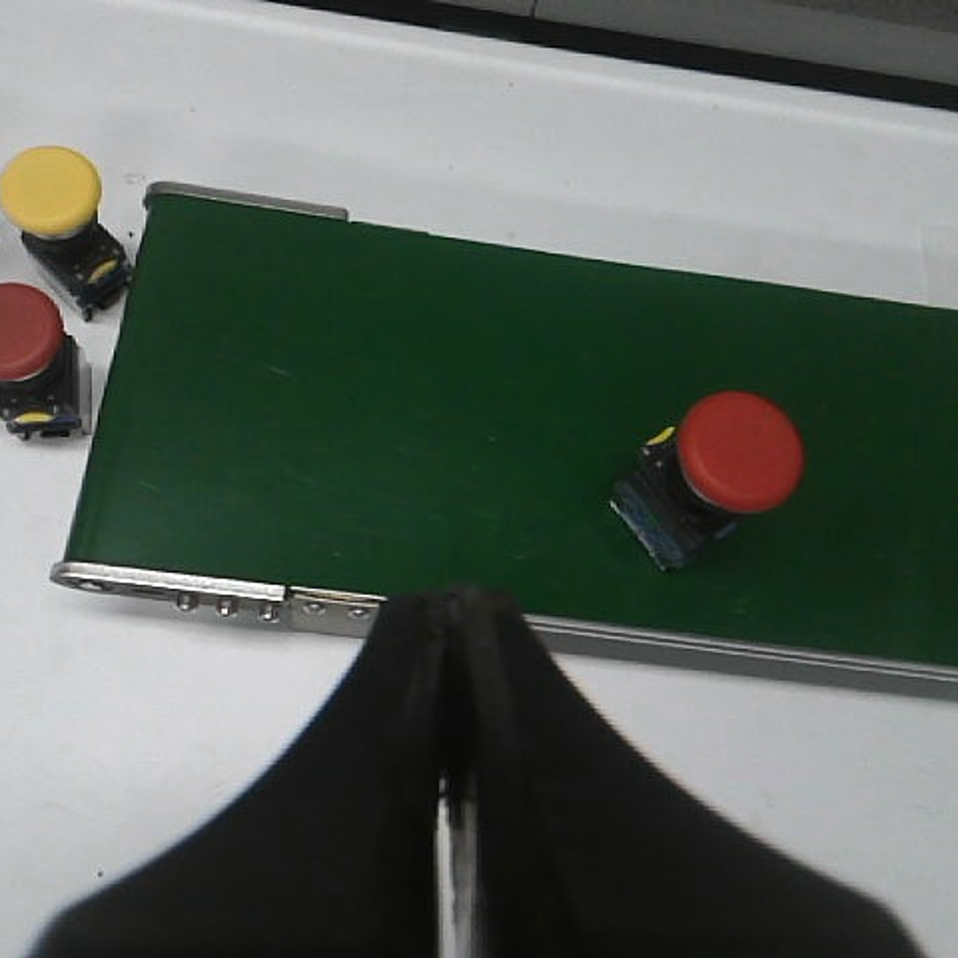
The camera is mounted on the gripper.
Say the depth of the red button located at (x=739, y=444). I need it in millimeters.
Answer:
303 millimeters
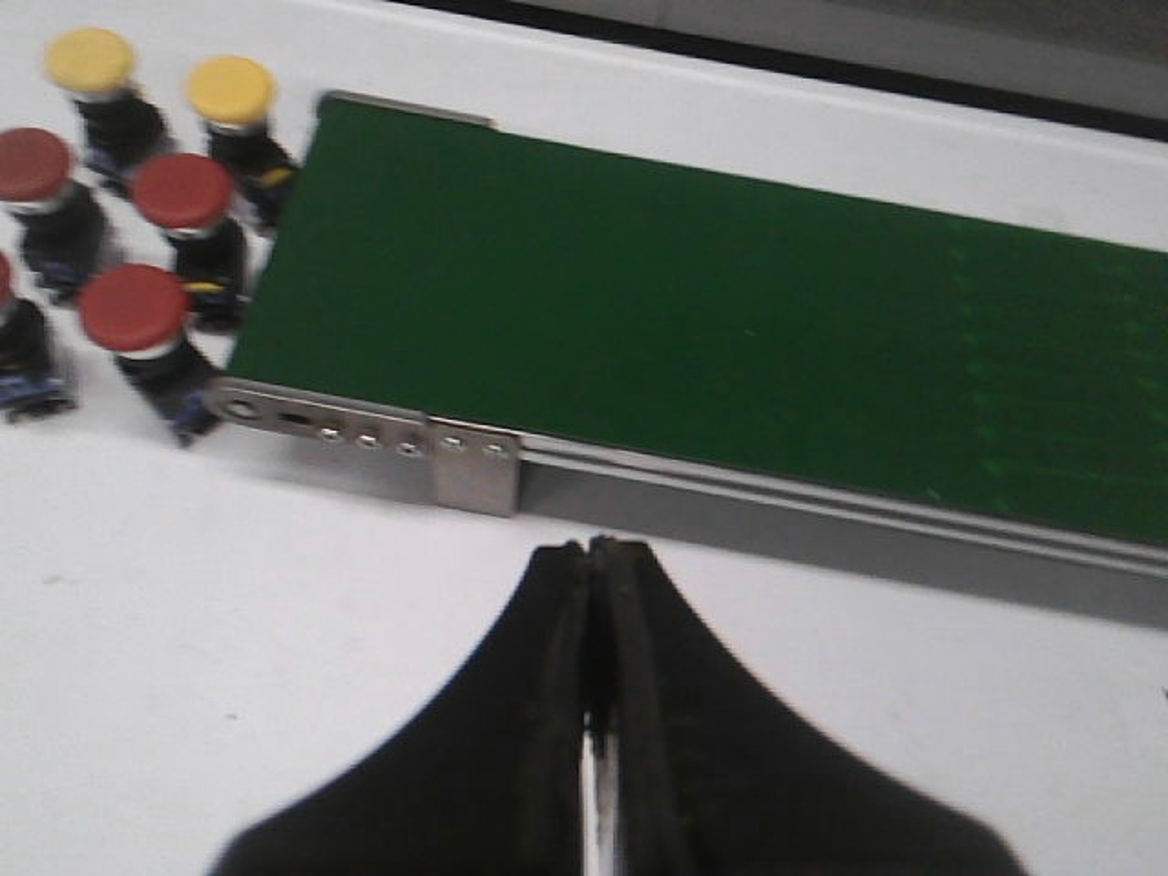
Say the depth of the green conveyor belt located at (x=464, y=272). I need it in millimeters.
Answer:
362 millimeters
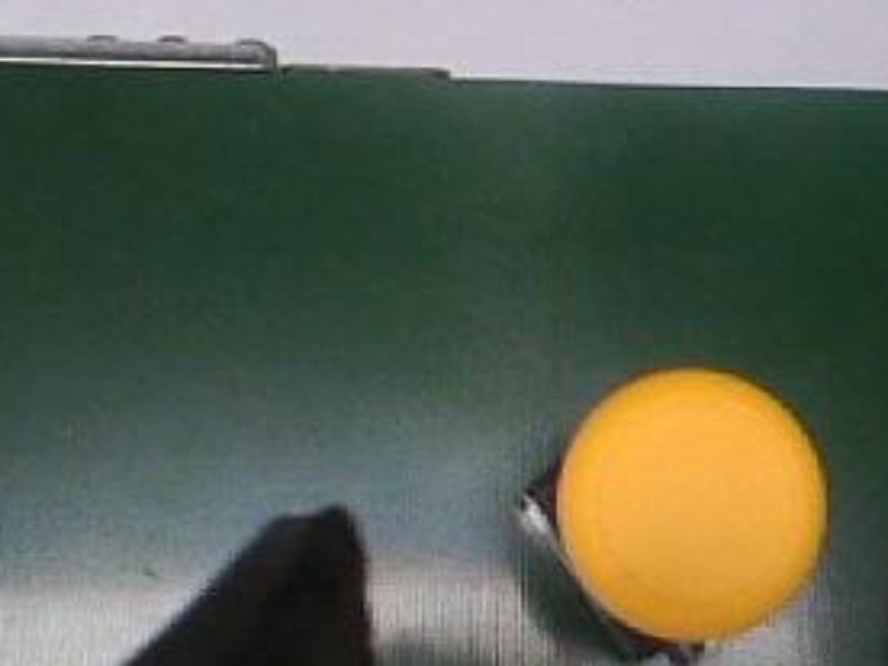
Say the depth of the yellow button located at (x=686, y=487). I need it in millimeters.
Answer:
192 millimeters
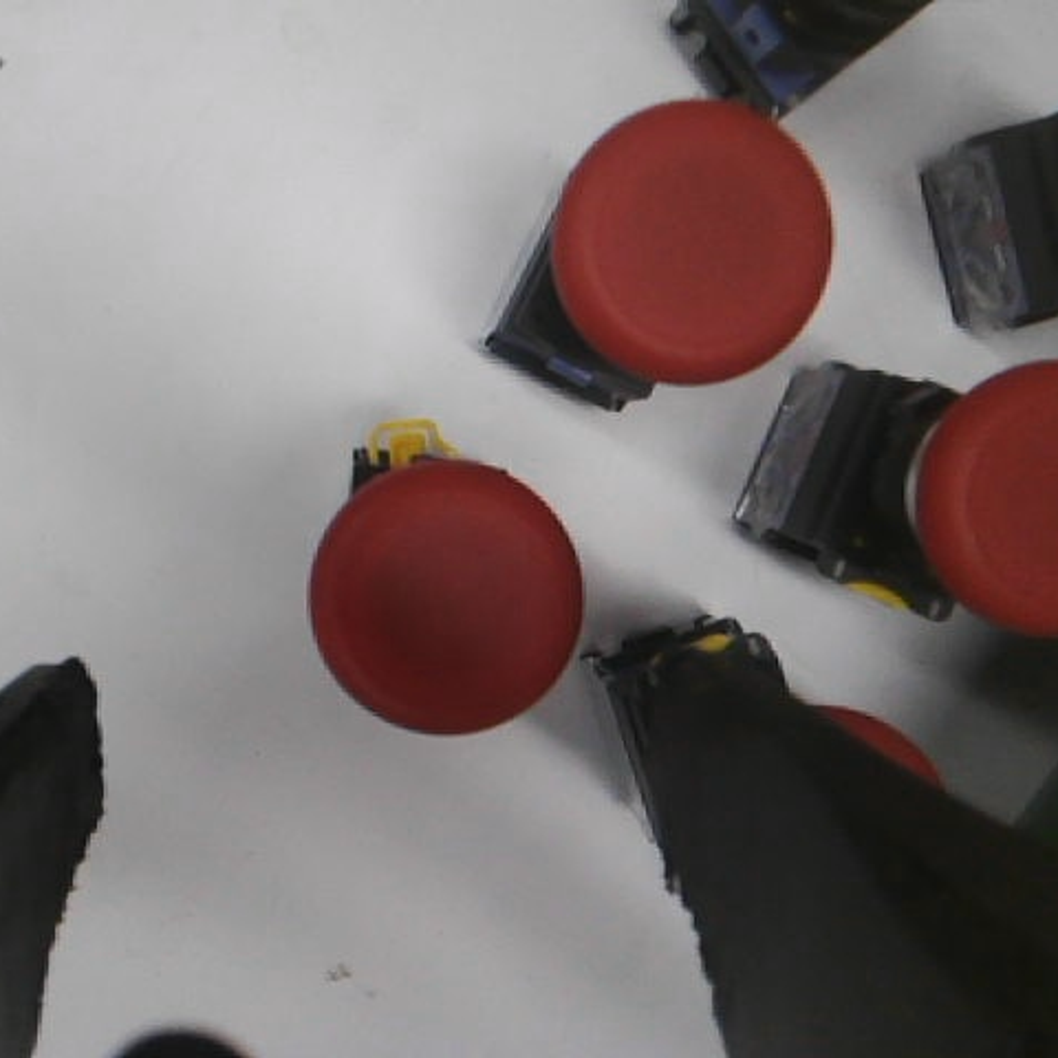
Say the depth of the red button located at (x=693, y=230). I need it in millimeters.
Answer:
149 millimeters
